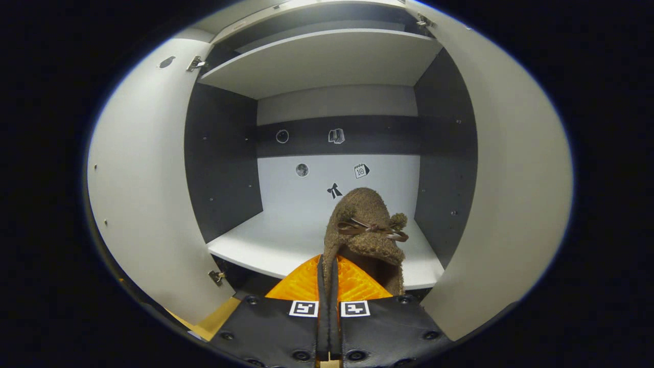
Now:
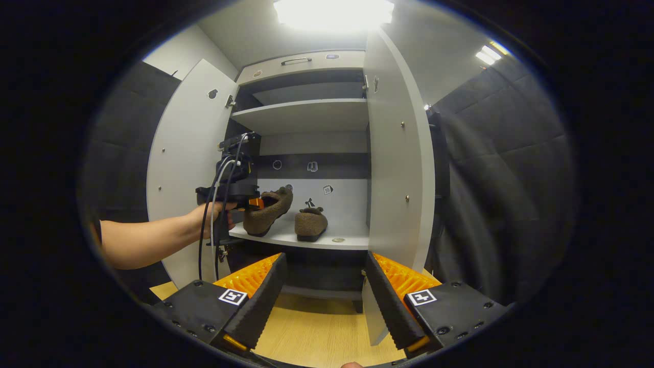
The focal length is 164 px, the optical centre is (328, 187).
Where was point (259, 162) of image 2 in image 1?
[256, 136]
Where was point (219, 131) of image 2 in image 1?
[178, 105]
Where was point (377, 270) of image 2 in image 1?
on the gripper
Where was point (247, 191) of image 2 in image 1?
moved
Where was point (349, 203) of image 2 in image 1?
[393, 191]
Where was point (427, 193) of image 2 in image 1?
moved
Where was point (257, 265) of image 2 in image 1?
moved
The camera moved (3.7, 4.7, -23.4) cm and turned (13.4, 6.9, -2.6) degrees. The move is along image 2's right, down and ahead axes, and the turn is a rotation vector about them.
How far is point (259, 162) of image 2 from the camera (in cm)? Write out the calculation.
In image 1: (256, 136)
Lens distortion: too large to triangulate
Estimated depth ≈ 70.0 cm
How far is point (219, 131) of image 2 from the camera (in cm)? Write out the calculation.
In image 1: (178, 105)
Lens distortion: too large to triangulate
Estimated depth ≈ 40.6 cm
